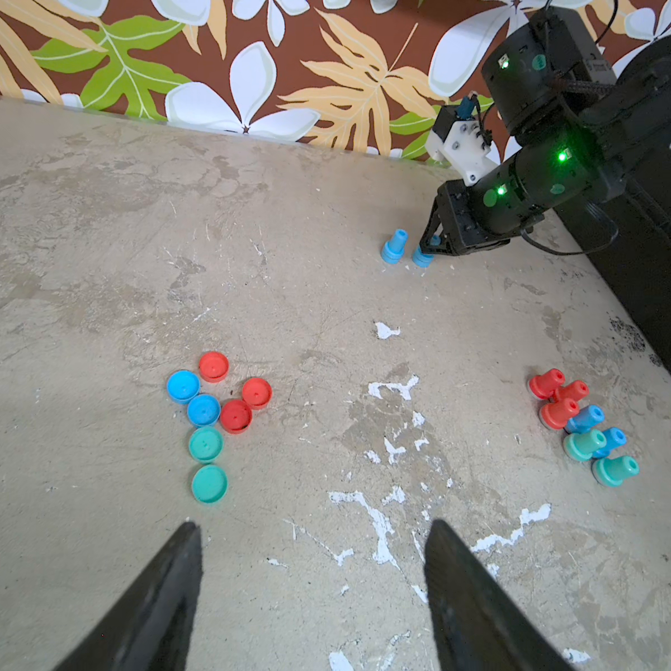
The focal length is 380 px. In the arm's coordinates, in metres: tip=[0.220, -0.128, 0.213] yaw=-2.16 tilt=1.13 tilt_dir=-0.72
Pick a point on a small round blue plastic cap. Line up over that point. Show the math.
Small round blue plastic cap: pixel (204, 409)
Where the gripper would land: (235, 599)
Gap right in the image: about -0.041 m
Gap up in the image: about 0.123 m
Image right, in the arm's axes = (cos(yaw), sin(yaw)) = (cos(-2.16), sin(-2.16)) = (-0.556, -0.831)
Image up, in the arm's axes = (-sin(yaw), cos(yaw)) = (0.831, -0.556)
Move = gap right * image right + gap up * image up = -0.041 * (-0.556, -0.831) + 0.123 * (0.831, -0.556) = (0.125, -0.034) m
Target = tip + move = (0.220, -0.128) + (0.125, -0.034) = (0.345, -0.162) m
Distance to move = sqrt(0.125^2 + (-0.034)^2) = 0.130 m
Already lined up (within 0.02 m)? 0.130 >= 0.02, so no
